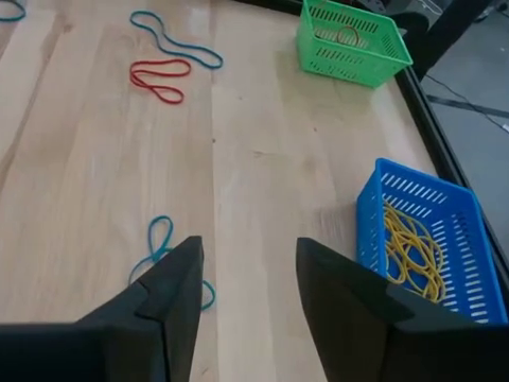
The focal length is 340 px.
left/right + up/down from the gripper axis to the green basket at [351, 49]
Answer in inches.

Move 6.5 in to the right and 2.9 in up.

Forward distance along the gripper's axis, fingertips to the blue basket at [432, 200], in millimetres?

245 mm in the pointing direction.

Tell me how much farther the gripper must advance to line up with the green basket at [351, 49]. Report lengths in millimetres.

Close to 394 mm.

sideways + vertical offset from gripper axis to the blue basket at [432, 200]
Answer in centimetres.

To center the blue basket at [432, 200] on the tool axis, the gripper moves 21.9 cm to the right and 8.0 cm down.

